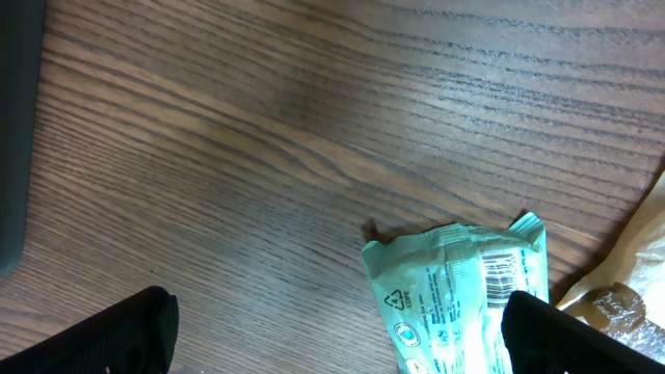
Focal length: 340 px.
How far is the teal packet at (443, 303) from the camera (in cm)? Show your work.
Physical span ≈ 7.3 cm
Edge pixels: (380, 313), (547, 289)
Span in pixels = √((547 - 380)² + (313 - 289)²) = 169 px
Distance from the camera = focal length · physical span / span in pixels = 340 · 7.3 / 169 = 14.7 cm
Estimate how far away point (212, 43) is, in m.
0.151
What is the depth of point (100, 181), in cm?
17.7
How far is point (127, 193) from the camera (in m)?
0.177
